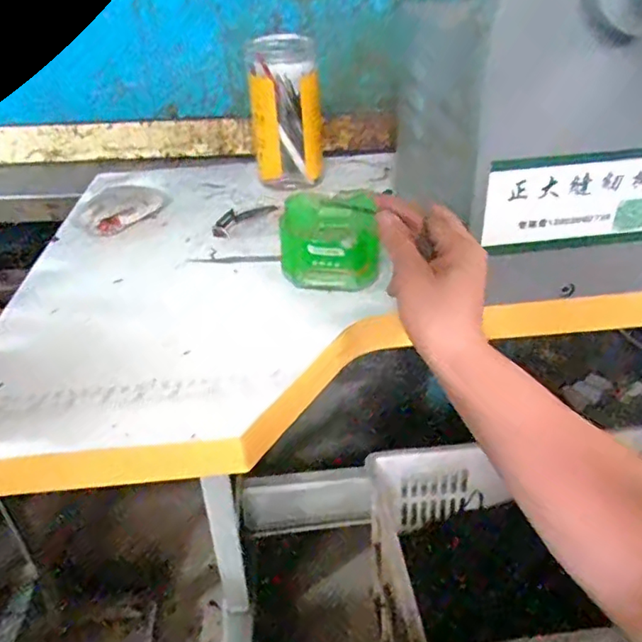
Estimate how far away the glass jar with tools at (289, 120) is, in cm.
68.2
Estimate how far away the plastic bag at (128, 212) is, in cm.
64.6
